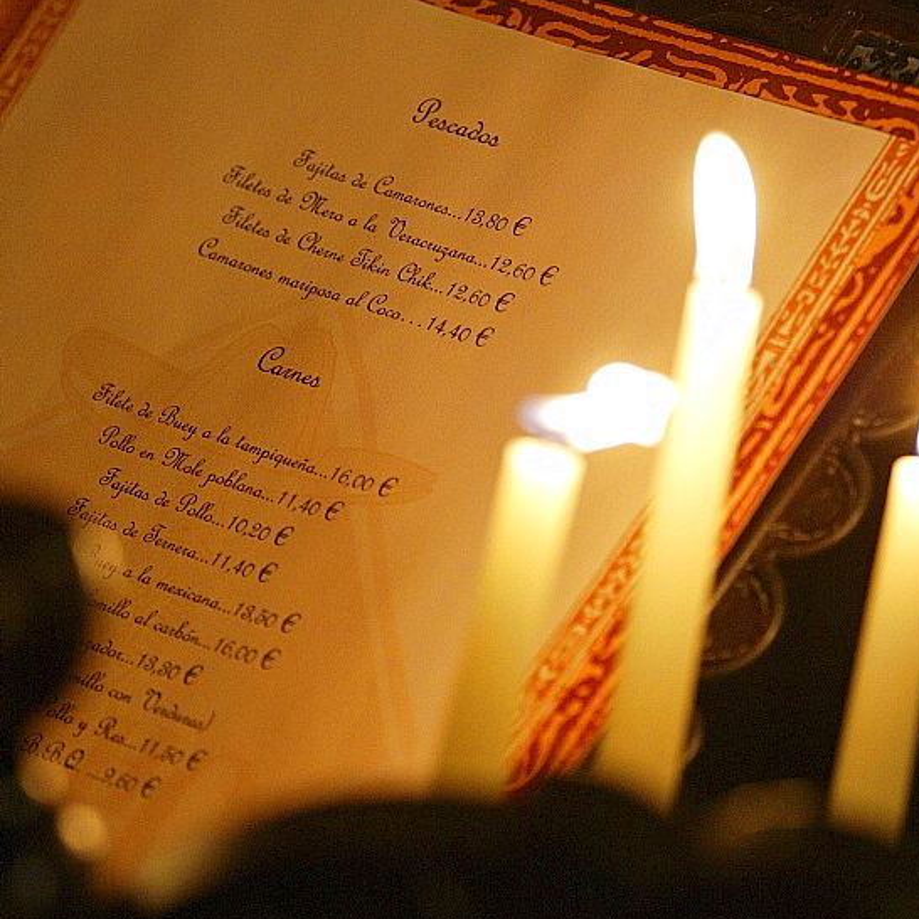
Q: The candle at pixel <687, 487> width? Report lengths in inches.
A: 0.5 in.
